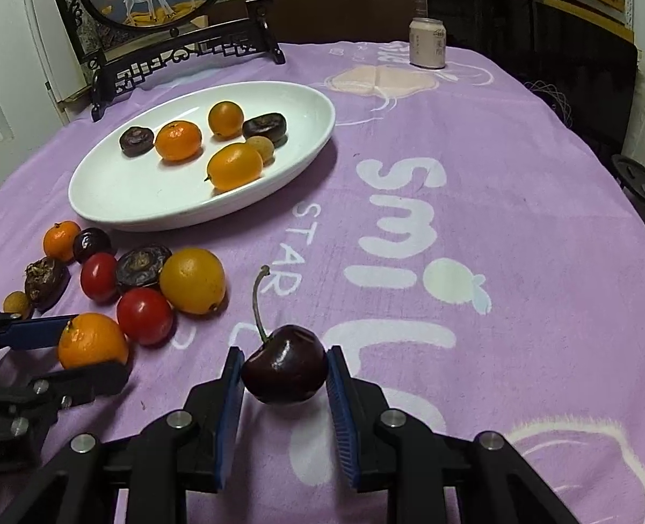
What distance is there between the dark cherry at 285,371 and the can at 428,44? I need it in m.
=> ~0.559 m
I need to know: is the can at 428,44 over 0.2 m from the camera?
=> yes
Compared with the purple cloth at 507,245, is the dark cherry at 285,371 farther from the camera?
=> no
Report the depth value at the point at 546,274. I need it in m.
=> ~0.171 m
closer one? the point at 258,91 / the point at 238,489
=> the point at 238,489
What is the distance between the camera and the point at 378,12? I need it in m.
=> ~0.944 m
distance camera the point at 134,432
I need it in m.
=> ~0.123 m
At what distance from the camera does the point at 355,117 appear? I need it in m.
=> ~0.328 m
